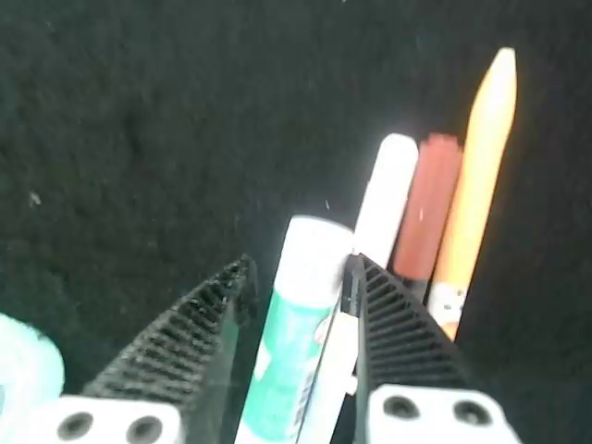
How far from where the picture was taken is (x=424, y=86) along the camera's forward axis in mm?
124

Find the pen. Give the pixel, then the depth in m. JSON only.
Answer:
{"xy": [385, 199], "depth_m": 0.128}

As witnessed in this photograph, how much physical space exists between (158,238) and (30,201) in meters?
0.042

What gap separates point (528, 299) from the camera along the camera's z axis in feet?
0.466

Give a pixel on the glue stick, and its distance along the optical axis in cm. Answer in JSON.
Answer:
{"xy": [291, 351], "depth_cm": 12.6}

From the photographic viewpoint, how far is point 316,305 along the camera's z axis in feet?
0.409

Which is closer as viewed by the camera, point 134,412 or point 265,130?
point 134,412

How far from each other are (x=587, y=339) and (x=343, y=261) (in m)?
0.093

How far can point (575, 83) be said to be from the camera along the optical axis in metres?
0.124

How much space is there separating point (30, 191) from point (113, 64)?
0.159 ft

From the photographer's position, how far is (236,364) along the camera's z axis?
0.149m

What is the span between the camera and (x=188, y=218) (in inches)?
5.32

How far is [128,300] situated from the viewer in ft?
0.468

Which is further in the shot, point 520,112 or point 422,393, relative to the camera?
point 520,112

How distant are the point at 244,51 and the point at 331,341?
3.63 inches

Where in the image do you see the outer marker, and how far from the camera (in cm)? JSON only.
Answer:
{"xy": [481, 157], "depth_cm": 12.3}

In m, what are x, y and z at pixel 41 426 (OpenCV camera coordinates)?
(-0.042, 0.036, 0.071)

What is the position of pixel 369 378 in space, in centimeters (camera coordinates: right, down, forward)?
(1.6, 3.3, 8.5)

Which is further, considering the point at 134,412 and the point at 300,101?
the point at 300,101

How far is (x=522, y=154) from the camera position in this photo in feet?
0.423
